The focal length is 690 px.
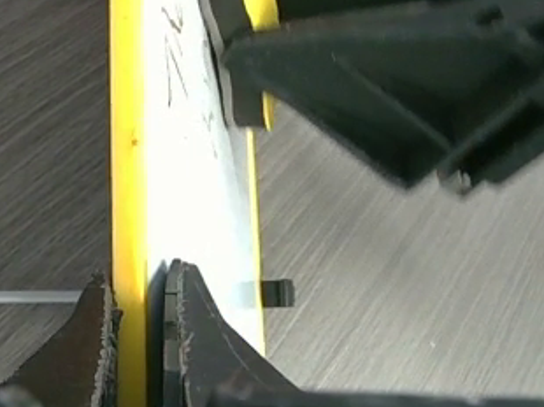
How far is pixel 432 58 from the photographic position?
22.3 centimetres

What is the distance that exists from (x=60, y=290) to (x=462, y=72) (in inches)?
6.97

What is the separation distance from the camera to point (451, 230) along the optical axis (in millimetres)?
480

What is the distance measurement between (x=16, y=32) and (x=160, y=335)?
0.21 m

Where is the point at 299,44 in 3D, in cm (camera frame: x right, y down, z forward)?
(0.8, -5.1, 22.3)

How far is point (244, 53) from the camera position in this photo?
0.23m

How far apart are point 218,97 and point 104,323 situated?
0.14 meters

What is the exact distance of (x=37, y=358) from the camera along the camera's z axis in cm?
9.0

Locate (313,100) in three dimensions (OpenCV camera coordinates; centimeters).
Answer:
(1.3, -3.5, 24.0)

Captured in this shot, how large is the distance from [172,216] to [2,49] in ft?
0.59

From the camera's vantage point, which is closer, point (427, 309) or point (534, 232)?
point (427, 309)

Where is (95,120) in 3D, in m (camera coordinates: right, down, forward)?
(-0.081, -0.039, 0.310)

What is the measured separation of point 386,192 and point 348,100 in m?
0.21

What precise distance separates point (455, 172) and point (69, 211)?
0.16m

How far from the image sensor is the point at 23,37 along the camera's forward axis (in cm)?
29.2

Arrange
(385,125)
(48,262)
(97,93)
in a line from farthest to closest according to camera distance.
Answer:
(97,93)
(48,262)
(385,125)

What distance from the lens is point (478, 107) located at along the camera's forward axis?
22.9cm

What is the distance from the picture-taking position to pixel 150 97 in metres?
0.13

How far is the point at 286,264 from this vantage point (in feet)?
1.23

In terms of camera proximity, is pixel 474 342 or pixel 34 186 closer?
pixel 34 186

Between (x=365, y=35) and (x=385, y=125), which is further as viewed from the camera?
(x=385, y=125)

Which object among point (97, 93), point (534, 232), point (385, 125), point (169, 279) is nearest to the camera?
point (169, 279)

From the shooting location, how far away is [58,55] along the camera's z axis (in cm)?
30.3
